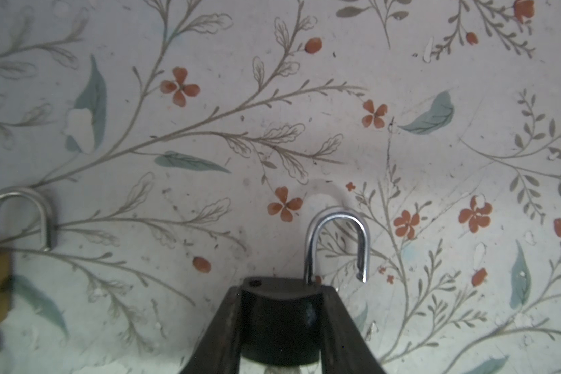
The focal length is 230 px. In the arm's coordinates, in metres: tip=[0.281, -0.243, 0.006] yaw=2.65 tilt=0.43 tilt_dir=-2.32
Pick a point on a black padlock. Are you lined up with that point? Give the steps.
Black padlock: pixel (281, 321)
Going straight down, the gripper lands at: (279, 300)
Offset right in the picture ≈ -0.001 m
Offset up in the picture ≈ 0.000 m
Picture right, in the arm's axes = (cos(yaw), sin(yaw)) = (cos(2.65), sin(2.65)) = (-0.882, 0.472)
Picture up, in the arm's axes = (-sin(yaw), cos(yaw)) = (-0.472, -0.882)
Move = offset right × picture right + offset up × picture up = -0.001 × (-0.882, 0.472) + 0.000 × (-0.472, -0.882) = (0.001, 0.000) m
Target = tip + move = (0.281, -0.243) + (0.001, 0.000) = (0.282, -0.243) m
Distance to move = √(0.001² + 0.000²) = 0.001 m
Lined up (within 0.02 m)? 0.001 < 0.02, so yes
